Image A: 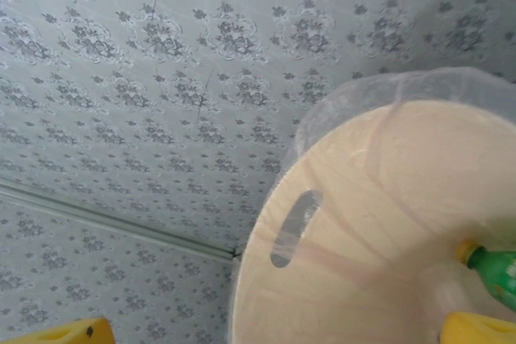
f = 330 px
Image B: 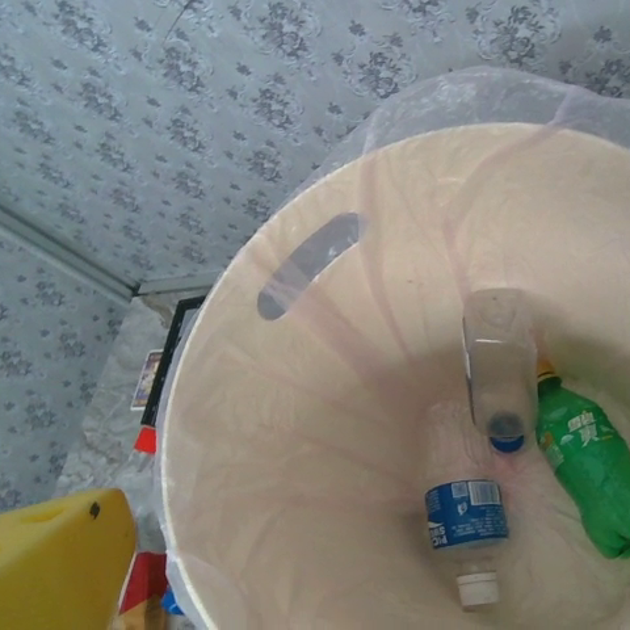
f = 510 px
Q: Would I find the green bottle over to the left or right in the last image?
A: Right.
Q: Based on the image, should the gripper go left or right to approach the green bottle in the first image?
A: Right.
